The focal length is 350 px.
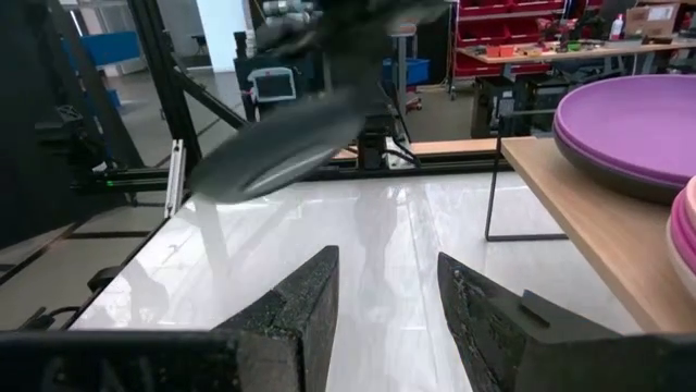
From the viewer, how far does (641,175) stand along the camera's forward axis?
0.829 ft

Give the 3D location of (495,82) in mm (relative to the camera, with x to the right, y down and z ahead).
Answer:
(1137, -907, 2743)

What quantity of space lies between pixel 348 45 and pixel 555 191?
0.224 m

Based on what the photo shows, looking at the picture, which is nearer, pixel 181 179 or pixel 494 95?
pixel 181 179

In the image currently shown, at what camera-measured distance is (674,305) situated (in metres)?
0.191

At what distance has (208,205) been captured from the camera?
2.119 feet

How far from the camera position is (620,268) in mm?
219

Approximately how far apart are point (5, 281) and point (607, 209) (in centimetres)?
262.6

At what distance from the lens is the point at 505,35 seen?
3.687m

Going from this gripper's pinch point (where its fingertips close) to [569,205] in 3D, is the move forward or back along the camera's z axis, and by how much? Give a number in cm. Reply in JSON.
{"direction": "forward", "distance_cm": 17.8}

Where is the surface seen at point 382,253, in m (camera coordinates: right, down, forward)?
(0.044, 0.075, 0.484)

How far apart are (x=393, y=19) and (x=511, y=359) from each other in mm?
298

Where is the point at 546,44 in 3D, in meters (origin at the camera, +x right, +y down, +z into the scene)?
(1.620, -1.270, 2.879)

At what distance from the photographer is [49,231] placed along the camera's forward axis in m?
2.303

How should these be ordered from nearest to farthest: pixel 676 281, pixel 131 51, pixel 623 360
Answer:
pixel 623 360 < pixel 676 281 < pixel 131 51

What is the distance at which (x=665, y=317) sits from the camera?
18.6cm

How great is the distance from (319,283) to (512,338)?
0.040 m

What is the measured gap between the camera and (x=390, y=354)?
344mm

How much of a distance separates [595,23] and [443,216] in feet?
10.946

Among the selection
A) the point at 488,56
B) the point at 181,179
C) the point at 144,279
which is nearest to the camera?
the point at 144,279

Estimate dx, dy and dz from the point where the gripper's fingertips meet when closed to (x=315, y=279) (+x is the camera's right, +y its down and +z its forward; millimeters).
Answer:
(-18, 0, -28)

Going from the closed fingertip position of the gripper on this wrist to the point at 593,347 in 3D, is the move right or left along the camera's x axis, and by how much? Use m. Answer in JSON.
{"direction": "right", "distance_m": 0.021}

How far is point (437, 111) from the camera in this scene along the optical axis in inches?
145.00

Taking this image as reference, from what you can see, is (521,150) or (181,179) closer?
(521,150)

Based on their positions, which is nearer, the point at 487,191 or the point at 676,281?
the point at 676,281

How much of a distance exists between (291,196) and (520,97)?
2.549 m

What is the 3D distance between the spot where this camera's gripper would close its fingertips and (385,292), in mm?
325
